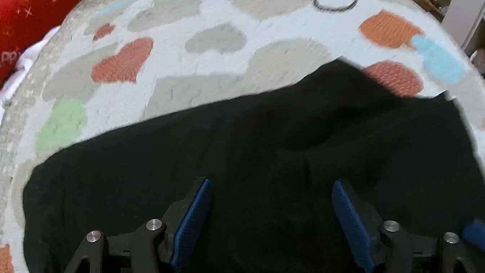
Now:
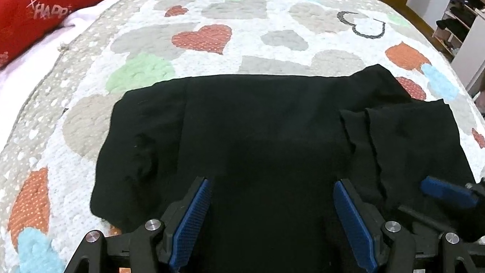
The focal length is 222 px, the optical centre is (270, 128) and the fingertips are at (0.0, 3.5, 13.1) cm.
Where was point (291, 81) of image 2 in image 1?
[205, 113]
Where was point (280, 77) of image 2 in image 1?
[191, 111]
